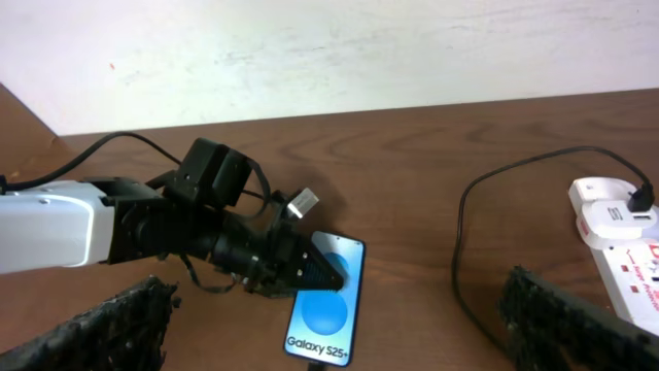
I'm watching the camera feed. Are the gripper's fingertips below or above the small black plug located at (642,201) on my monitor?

below

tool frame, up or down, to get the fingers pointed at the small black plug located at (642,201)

down

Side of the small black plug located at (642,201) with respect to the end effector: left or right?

right

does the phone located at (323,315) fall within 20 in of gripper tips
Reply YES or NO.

YES

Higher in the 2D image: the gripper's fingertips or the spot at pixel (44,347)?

the gripper's fingertips

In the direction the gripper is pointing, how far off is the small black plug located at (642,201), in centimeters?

22.5 cm

